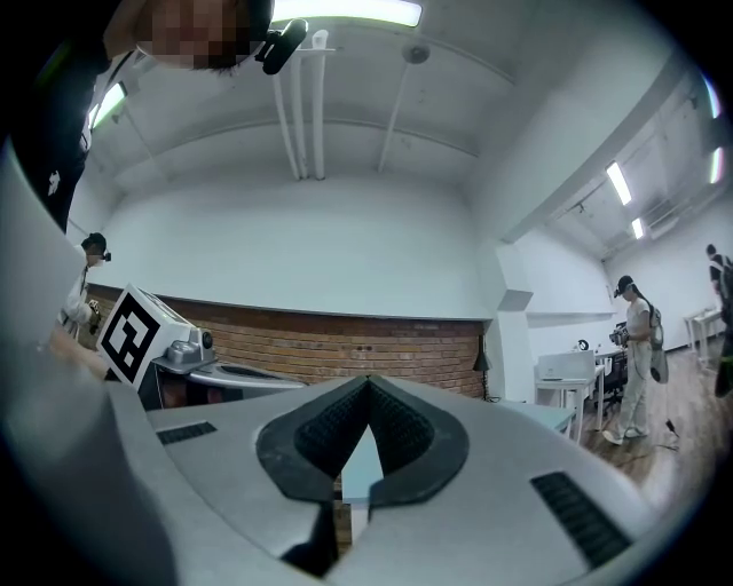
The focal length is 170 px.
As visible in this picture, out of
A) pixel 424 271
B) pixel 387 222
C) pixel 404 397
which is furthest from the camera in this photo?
pixel 387 222

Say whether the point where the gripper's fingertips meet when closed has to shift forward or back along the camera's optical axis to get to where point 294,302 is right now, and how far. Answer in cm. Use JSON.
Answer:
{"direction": "forward", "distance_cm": 101.9}

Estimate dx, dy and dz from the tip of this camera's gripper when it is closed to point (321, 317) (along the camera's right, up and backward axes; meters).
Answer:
(-0.345, -0.150, -1.144)

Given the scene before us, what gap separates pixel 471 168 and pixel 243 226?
253.2 centimetres

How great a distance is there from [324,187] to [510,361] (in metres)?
2.32

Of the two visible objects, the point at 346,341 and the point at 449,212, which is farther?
the point at 449,212

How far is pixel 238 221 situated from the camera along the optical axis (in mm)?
1272

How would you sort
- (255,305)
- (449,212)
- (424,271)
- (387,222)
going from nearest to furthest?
(255,305) < (424,271) < (387,222) < (449,212)

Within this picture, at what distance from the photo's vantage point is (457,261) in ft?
4.80

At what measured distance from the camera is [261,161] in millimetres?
1564

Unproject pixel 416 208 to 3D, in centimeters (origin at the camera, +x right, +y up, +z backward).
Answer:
(47.9, 82.1, -160.8)

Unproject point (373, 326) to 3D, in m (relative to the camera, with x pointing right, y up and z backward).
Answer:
(0.040, -0.276, -1.289)

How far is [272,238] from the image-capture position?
49.78 inches

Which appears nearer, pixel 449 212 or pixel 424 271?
pixel 424 271

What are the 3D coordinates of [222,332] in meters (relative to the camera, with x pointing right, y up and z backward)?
(-1.126, -0.325, -1.081)

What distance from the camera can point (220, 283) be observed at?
1.07 metres

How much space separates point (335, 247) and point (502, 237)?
5.013ft

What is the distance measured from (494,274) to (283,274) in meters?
1.73

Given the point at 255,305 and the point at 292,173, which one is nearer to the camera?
the point at 255,305

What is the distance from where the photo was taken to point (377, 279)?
1276 millimetres

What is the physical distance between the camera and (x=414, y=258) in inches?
54.93

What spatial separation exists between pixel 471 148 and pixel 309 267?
85.65 inches

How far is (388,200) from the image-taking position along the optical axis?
62.63 inches

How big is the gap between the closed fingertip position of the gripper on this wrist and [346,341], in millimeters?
1171

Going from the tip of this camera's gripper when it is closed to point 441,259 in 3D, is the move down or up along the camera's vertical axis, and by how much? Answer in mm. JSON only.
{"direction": "up", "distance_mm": 328}

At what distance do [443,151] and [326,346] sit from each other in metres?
2.26

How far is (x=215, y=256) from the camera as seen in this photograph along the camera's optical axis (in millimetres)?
1134
